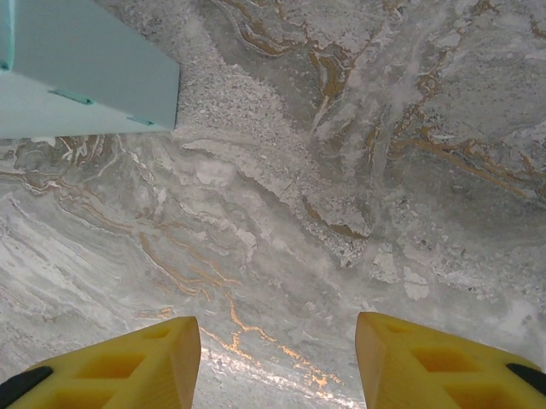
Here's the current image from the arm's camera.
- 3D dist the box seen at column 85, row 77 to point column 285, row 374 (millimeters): 172
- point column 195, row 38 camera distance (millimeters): 205
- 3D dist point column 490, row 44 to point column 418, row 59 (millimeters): 34
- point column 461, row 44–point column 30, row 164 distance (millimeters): 280
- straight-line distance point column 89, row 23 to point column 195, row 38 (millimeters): 84
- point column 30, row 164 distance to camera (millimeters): 232
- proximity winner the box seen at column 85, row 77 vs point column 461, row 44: box seen at column 85, row 77
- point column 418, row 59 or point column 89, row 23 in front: point column 89, row 23
